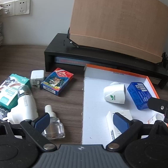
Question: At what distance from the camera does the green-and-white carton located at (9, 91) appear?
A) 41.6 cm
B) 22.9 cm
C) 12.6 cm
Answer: B

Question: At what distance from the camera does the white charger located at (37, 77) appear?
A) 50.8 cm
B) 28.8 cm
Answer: B

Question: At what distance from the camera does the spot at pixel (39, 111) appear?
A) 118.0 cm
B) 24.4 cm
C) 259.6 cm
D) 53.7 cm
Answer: B

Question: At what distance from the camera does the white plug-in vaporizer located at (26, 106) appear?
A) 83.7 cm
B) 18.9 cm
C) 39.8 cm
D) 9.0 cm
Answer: B

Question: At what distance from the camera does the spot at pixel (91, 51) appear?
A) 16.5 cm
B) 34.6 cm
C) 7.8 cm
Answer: B

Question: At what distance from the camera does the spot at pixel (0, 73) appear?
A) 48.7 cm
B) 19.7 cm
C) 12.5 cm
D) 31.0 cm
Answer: D

